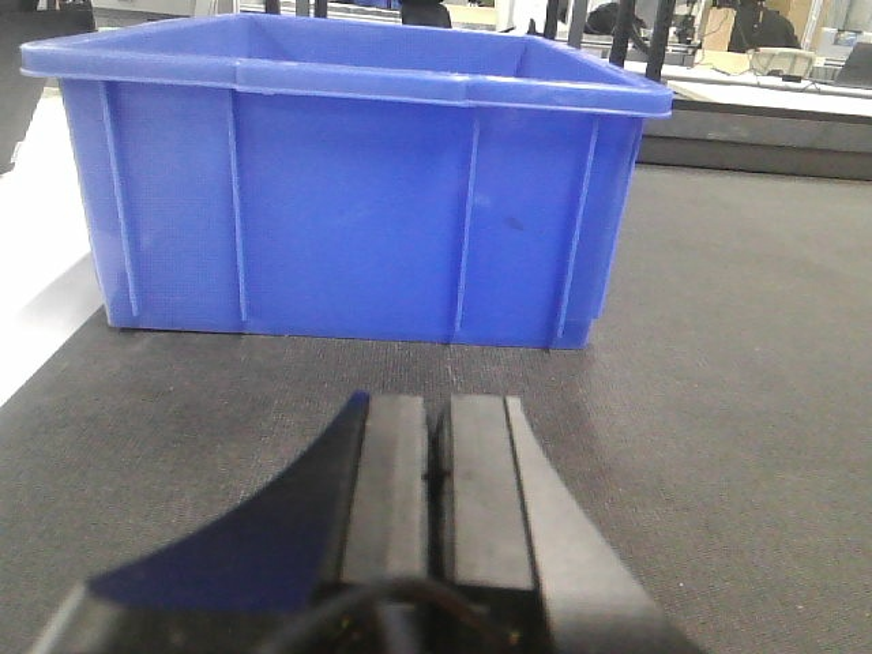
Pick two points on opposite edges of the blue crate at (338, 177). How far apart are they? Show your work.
Real size ~ 31.4 cm
Edge pixels: (77, 165), (627, 192)
Apparent size = sqrt((627 - 77)**2 + (192 - 165)**2) = 551 px
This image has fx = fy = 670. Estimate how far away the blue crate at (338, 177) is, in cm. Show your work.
Distance from the camera = focal length * real size / apparent size = 670 * 31.4 / 551 = 38.2 cm
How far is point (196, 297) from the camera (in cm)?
41.9
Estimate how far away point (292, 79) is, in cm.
34.9
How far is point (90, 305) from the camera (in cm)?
46.5
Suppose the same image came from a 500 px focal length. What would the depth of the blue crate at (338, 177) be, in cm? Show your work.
Distance from the camera = focal length * real size / apparent size = 500 * 31.4 / 551 = 28.5 cm
